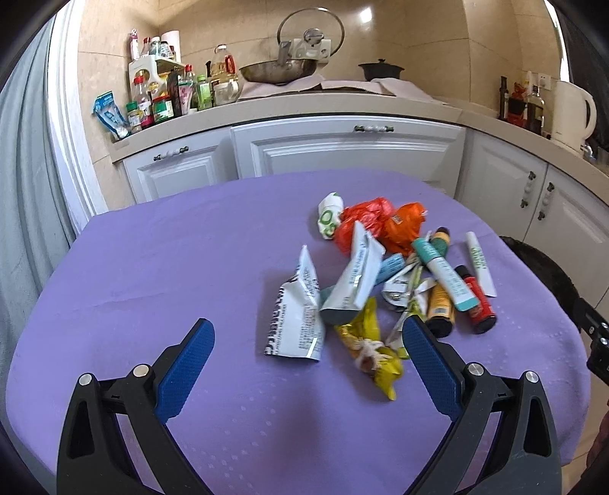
Operator: What distance separates the yellow wrapper at (371, 350) from the camera? In cm, please. A rough figure will do.
Robot: 14
Operator: Which is the far one, point (239, 224) or the white sachet at (295, 320)?
Robot: point (239, 224)
Operator: Please verify whether the lens is less than 9 cm from the red bottle at (478, 303).
Robot: nope
Operator: Tell me how far into the scene the teal tube at (443, 272) sits, measured from the camera. In cm, please. A rough figure will do.
Robot: 18
Operator: Identify whichever of the purple table at (171, 267) and the wok at (278, 71) lies farther from the camera.
Robot: wok
Operator: point (207, 201) or the counter at (305, 110) nearer to camera
Robot: point (207, 201)
Operator: Where along the depth axis is the slim white tube at (480, 263), counting from the camera? In cm, please. A rough figure will do.
Robot: 21
Operator: Could you check if point (413, 121) is closer to the camera than 27 cm?
Robot: nope
